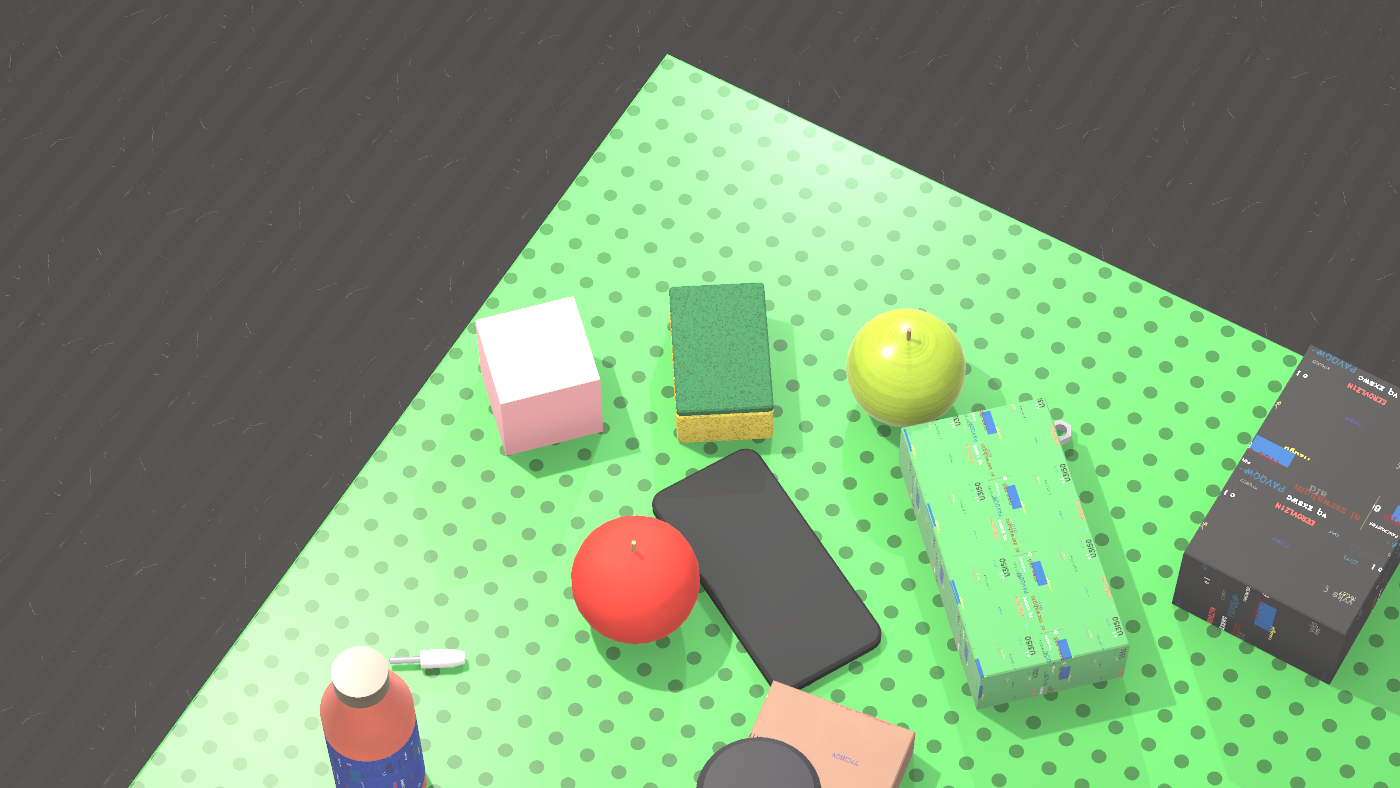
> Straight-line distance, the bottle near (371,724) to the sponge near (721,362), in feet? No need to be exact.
1 foot.
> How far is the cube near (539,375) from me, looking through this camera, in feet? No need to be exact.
7 feet.
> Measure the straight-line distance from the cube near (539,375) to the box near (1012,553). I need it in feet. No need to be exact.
1 foot.
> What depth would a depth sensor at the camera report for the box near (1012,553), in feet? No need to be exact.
7 feet.
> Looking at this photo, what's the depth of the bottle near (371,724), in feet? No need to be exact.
6 feet.
